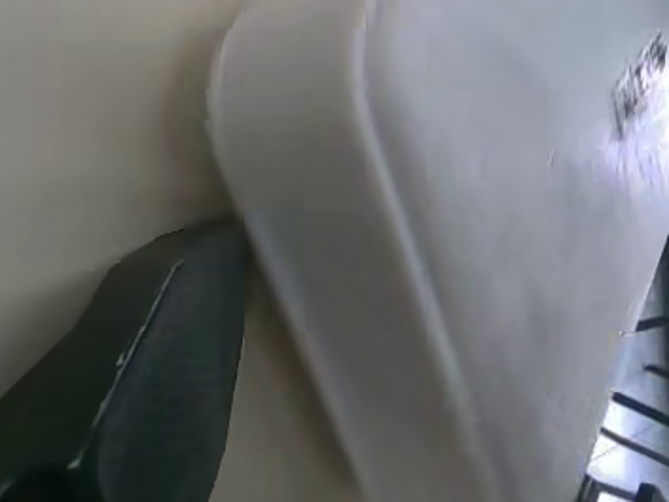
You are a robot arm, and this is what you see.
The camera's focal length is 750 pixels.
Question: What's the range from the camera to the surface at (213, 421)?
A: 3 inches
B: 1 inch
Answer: A

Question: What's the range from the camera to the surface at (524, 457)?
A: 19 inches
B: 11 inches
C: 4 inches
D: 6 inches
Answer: C

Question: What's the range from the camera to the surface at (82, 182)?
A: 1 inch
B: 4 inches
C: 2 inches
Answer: B

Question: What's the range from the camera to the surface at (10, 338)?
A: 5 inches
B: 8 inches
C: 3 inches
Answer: C

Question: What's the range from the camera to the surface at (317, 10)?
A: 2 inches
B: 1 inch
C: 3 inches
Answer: C

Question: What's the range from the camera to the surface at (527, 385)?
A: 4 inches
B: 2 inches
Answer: A

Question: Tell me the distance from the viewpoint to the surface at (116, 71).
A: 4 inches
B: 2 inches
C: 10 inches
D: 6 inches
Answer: A

